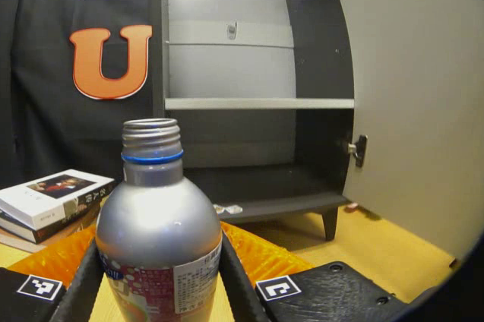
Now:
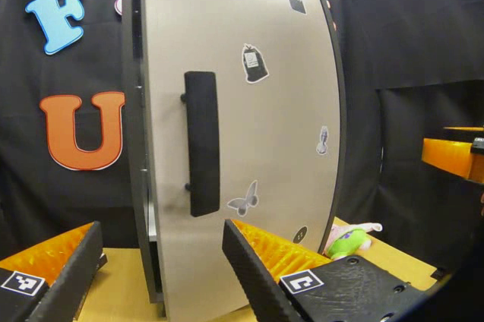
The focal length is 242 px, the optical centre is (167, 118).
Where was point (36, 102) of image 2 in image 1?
[66, 35]
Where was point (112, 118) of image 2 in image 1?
[138, 48]
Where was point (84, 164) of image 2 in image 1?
[107, 92]
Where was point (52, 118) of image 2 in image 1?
[81, 49]
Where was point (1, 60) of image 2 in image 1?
[37, 3]
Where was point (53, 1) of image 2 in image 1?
out of view
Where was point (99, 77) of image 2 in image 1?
[128, 14]
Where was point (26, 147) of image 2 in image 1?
[51, 78]
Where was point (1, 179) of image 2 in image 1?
[21, 112]
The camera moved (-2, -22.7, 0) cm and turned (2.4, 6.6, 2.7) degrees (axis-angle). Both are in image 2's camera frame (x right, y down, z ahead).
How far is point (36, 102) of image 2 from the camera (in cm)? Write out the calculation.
Same point in image 1: (66, 35)
Lens distortion: too large to triangulate
Estimated depth ≈ 76.7 cm
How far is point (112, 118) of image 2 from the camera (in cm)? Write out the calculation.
Same point in image 1: (138, 48)
Lens distortion: too large to triangulate
Estimated depth ≈ 77.5 cm
